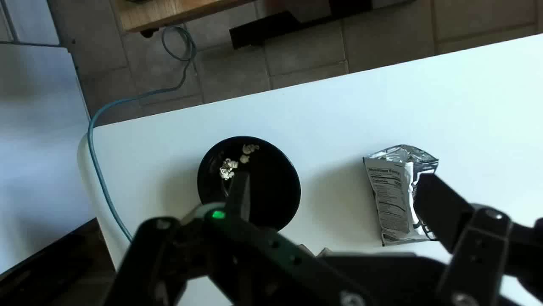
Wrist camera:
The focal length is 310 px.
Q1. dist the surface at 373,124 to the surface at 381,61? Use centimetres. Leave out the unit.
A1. 75.2

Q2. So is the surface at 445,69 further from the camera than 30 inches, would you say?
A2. no

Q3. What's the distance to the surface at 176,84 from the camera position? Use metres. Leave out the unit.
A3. 1.361

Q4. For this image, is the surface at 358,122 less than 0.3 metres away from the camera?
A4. no

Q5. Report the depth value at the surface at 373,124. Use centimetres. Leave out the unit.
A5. 50.5

